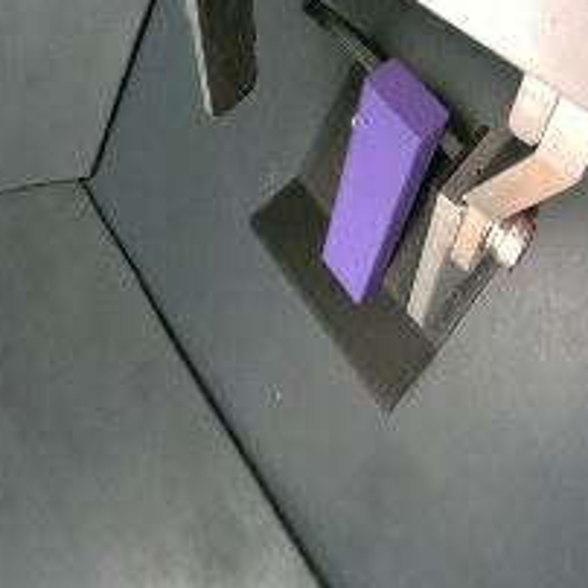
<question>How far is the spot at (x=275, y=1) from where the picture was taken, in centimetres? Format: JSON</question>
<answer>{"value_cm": 29.5}</answer>
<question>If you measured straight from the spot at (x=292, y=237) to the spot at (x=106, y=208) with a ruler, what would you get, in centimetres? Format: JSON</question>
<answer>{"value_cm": 21.8}</answer>
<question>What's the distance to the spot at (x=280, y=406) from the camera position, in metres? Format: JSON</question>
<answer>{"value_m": 0.327}</answer>
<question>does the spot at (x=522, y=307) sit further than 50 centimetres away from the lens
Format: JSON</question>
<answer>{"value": false}</answer>
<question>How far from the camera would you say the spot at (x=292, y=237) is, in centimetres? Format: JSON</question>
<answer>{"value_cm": 27.6}</answer>
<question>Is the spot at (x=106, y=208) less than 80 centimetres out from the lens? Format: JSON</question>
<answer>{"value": true}</answer>
